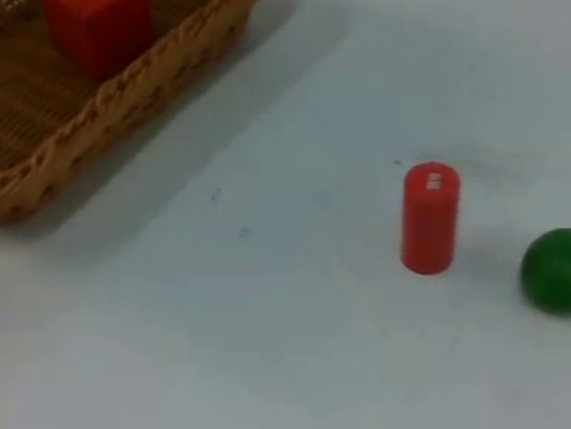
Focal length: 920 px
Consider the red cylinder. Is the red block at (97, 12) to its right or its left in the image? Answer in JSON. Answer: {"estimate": "left"}
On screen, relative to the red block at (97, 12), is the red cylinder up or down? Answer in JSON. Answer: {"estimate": "down"}
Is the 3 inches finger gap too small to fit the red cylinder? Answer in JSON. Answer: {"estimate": false}
